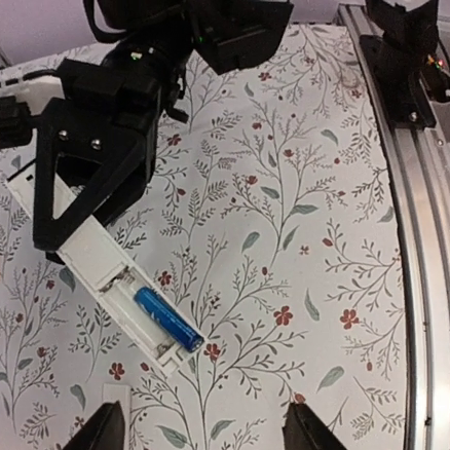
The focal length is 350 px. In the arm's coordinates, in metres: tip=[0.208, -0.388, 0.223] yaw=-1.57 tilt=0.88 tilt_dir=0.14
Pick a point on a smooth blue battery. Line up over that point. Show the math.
Smooth blue battery: pixel (148, 300)
Spot straight below the gripper: (244, 404)
Offset right in the picture ≈ -0.039 m
Offset up in the picture ≈ 0.055 m
Picture right, in the arm's axes = (cos(yaw), sin(yaw)) = (cos(-1.57), sin(-1.57)) = (0.001, -1.000)
Picture up, in the arm's axes = (-sin(yaw), cos(yaw)) = (1.000, 0.001)
Move = offset right × picture right + offset up × picture up = -0.039 × (0.001, -1.000) + 0.055 × (1.000, 0.001) = (0.055, 0.039) m
Goal = tip + move = (0.208, -0.388) + (0.055, 0.039) = (0.263, -0.349) m
Length of the move = √(0.055² + 0.039²) = 0.067 m
Already lined up (within 0.02 m)? 0.067 ≥ 0.02, so no
